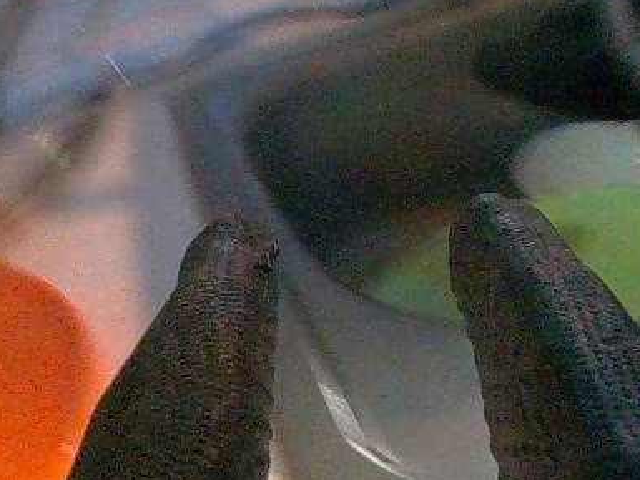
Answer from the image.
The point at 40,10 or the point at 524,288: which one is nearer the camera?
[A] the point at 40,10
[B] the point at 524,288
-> B
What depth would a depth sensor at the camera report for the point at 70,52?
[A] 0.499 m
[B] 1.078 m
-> A
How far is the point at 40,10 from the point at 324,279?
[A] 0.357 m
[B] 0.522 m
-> A
